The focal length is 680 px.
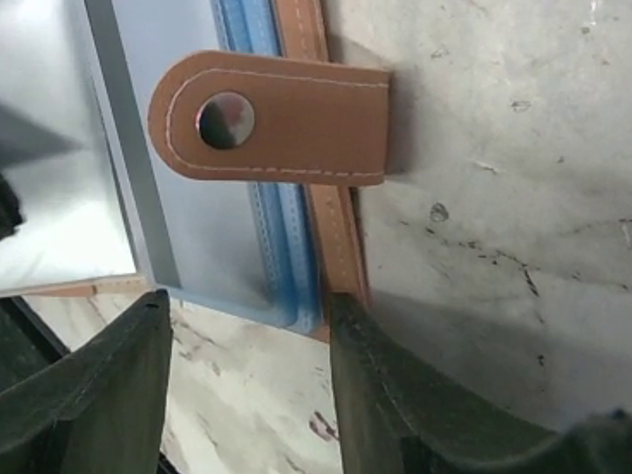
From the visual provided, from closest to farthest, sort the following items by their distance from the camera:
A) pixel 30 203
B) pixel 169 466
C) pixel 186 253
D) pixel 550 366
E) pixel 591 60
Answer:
pixel 591 60
pixel 550 366
pixel 186 253
pixel 30 203
pixel 169 466

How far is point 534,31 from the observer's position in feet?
0.34

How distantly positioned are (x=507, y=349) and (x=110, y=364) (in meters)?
0.07

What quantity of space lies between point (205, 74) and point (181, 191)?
6.3cm

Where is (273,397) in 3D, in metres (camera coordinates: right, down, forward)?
(-0.012, 0.045, 0.192)

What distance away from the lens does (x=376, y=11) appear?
12.3cm

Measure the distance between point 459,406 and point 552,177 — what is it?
0.04 metres

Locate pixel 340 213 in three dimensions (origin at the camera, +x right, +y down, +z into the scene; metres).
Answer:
(0.005, -0.005, 0.142)

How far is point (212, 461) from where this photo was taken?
23.4 centimetres

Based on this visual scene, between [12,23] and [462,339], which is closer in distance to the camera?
[462,339]

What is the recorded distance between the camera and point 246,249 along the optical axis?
0.15 m

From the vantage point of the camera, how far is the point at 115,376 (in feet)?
0.32

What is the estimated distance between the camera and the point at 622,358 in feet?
0.37

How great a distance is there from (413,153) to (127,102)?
0.258 ft

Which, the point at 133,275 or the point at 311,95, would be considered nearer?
the point at 311,95

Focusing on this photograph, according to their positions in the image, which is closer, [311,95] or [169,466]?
[311,95]

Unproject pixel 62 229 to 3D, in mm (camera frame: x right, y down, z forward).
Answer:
(-77, -2, 200)

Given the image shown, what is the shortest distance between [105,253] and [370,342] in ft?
0.38

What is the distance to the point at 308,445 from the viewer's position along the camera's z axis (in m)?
0.19

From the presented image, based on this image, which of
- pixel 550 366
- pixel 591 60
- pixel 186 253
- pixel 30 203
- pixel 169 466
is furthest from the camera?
pixel 169 466

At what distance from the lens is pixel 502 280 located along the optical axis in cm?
12.5

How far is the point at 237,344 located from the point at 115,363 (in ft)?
0.32

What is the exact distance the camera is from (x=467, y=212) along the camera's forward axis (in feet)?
0.41
